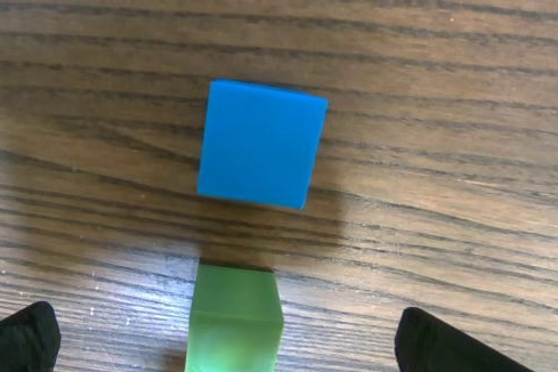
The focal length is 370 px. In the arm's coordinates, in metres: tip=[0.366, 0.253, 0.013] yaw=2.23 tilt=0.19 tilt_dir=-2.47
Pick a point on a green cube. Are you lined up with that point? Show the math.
Green cube: at (237, 318)
Where the gripper would land: (225, 317)
Offset right in the picture: about 0.004 m
Offset up in the picture: about 0.000 m
Picture right, in the arm's axes = (cos(yaw), sin(yaw)) = (cos(2.23), sin(2.23)) = (-0.612, 0.790)
Picture up, in the arm's axes = (-sin(yaw), cos(yaw)) = (-0.790, -0.612)
Move = offset right * picture right + offset up * picture up = 0.004 * (-0.612, 0.790) + 0.000 * (-0.790, -0.612) = (-0.002, 0.003) m
Goal = tip + move = (0.366, 0.253) + (-0.002, 0.003) = (0.364, 0.256) m
Distance to move = sqrt((-0.002)^2 + 0.003^2) = 0.004 m
Lined up (within 0.02 m)? 0.004 < 0.02, so yes
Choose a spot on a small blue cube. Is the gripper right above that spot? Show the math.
Small blue cube: at (265, 120)
Where the gripper would land: (225, 317)
Offset right in the picture: about 0.008 m
Offset up in the picture: about 0.053 m
Picture right, in the arm's axes = (cos(yaw), sin(yaw)) = (cos(2.23), sin(2.23)) = (-0.612, 0.790)
Picture up, in the arm's axes = (-sin(yaw), cos(yaw)) = (-0.790, -0.612)
Move = offset right * picture right + offset up * picture up = 0.008 * (-0.612, 0.790) + 0.053 * (-0.790, -0.612) = (-0.047, -0.026) m
Goal = tip + move = (0.366, 0.253) + (-0.047, -0.026) = (0.319, 0.227) m
Distance to move = sqrt((-0.047)^2 + (-0.026)^2) = 0.054 m
Lined up (within 0.02 m)? 0.054 >= 0.02, so no
